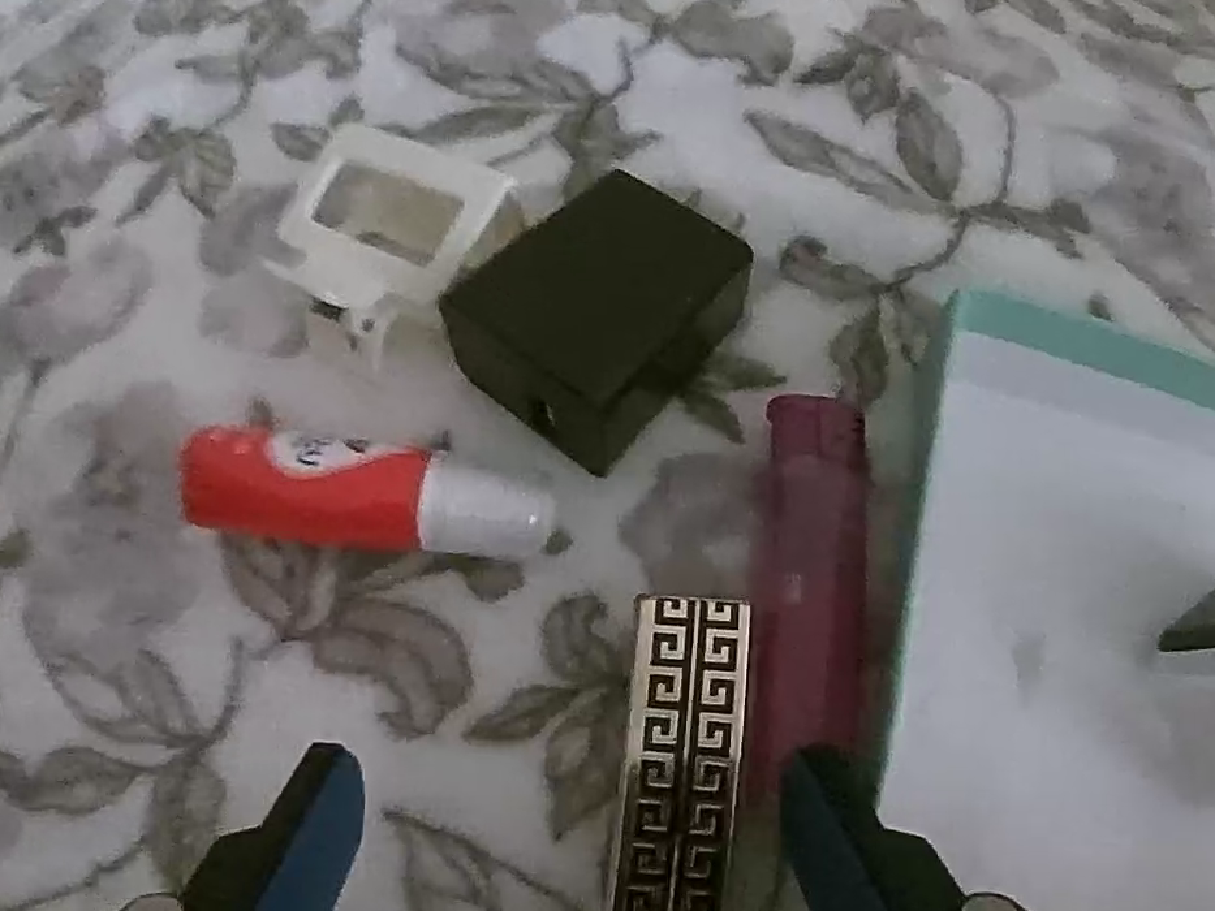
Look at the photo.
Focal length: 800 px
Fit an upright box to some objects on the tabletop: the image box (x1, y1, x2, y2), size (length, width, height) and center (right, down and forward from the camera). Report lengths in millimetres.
- black box: [440, 172, 753, 475]; [54, 42, 28]; [0, -27, 162] mm
- red glue tube: [181, 427, 556, 557]; [73, 19, 23]; [-47, 9, 150] mm
- white plastic frame: [267, 124, 526, 368]; [53, 44, 28]; [-47, -44, 172] mm

